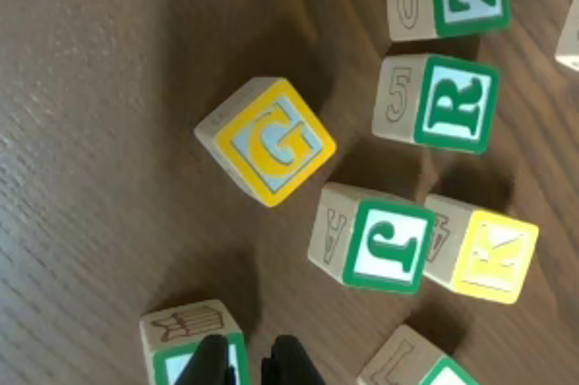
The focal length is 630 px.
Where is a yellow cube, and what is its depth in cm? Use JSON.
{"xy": [483, 244], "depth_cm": 22.1}
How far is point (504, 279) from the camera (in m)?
0.225
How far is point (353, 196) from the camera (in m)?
0.212
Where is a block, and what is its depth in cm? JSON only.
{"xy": [264, 134], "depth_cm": 19.4}
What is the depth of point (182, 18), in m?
0.212
